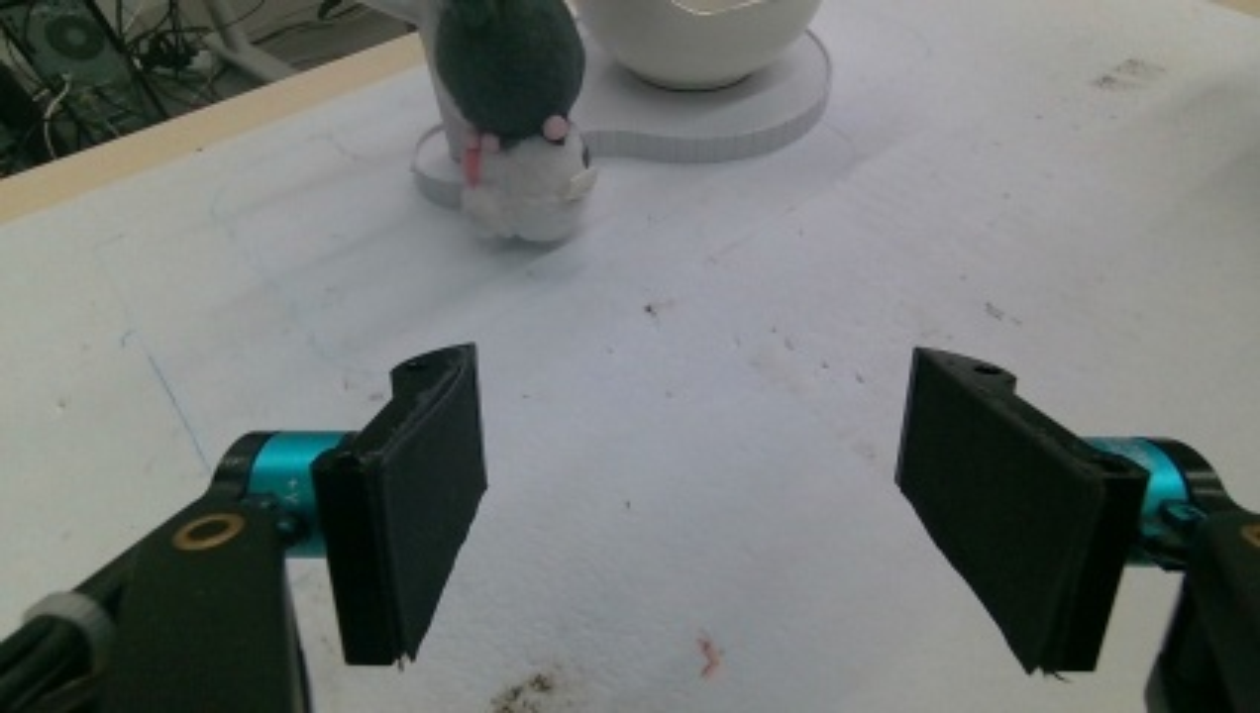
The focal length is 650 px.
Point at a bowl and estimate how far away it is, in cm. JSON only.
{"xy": [687, 43], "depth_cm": 31.1}
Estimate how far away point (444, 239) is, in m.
0.299
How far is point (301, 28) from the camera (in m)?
1.713
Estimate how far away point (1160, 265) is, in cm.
28.8
